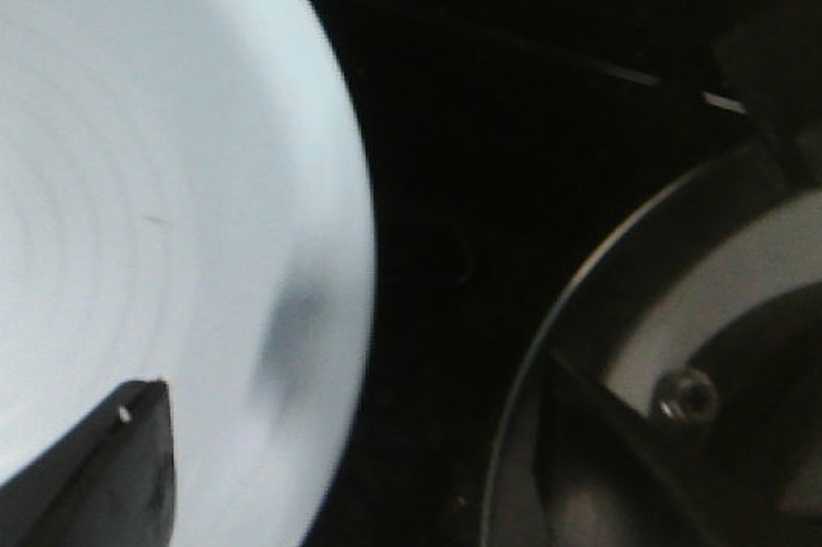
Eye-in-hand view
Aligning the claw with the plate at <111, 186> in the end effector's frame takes 4.8 cm left and 2.5 cm up.
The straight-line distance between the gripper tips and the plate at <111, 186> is 7.0 cm.
